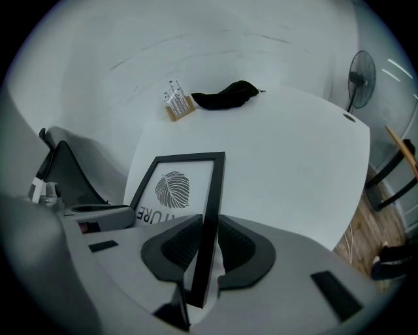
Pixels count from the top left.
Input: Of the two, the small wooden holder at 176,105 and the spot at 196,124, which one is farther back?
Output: The small wooden holder at 176,105.
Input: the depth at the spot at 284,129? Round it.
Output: About 7 inches.
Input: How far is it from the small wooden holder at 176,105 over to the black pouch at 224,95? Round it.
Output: About 7 inches.
